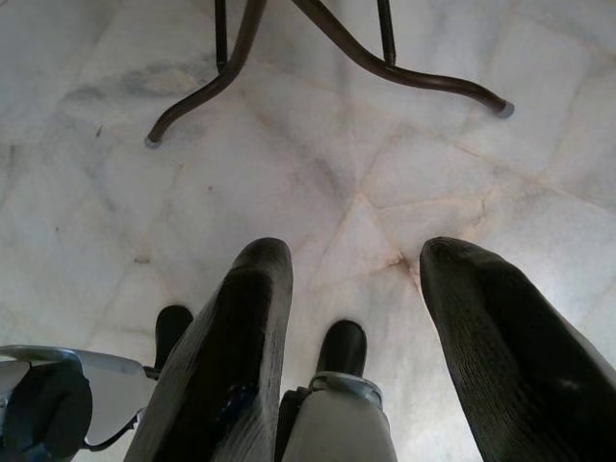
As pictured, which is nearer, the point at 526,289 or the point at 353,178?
the point at 526,289

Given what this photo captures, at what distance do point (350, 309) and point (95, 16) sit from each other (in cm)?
83.6

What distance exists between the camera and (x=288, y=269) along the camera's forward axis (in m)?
0.091

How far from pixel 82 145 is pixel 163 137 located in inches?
6.87

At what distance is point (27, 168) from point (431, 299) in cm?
91.6

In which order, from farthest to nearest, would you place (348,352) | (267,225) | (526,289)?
(267,225)
(348,352)
(526,289)

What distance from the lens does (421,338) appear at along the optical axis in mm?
622

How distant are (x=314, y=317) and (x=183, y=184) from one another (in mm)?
341

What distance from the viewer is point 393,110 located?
687mm

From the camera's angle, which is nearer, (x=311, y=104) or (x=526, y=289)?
(x=526, y=289)

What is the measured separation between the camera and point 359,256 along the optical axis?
2.150ft

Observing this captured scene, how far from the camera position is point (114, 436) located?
42.2 cm

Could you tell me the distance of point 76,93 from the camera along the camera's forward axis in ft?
2.653

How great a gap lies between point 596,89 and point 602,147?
101 millimetres

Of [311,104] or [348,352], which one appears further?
[311,104]

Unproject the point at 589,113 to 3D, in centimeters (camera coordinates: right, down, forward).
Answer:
(47.1, -19.2, 64.6)

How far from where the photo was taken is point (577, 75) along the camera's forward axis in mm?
658

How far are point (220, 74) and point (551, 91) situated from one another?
0.550 metres

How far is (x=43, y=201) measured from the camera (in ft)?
2.485

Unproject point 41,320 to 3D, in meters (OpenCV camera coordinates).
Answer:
(-0.490, 0.169, 0.714)

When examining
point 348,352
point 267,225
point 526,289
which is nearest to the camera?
point 526,289

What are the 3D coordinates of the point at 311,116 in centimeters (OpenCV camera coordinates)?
(0.7, -20.2, 70.6)

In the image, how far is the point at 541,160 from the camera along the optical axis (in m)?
0.645
